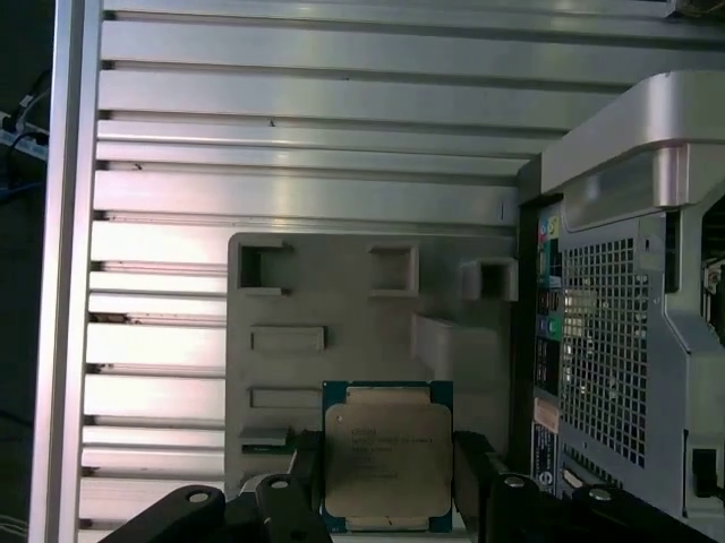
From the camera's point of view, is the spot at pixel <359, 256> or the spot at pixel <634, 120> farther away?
The spot at pixel <359, 256>
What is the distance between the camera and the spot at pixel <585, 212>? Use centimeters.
27.3 centimetres
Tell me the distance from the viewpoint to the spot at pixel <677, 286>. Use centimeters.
19.9 centimetres
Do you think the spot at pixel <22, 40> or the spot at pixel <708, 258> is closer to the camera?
The spot at pixel <708, 258>
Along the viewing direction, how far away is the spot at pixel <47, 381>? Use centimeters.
34.0 centimetres
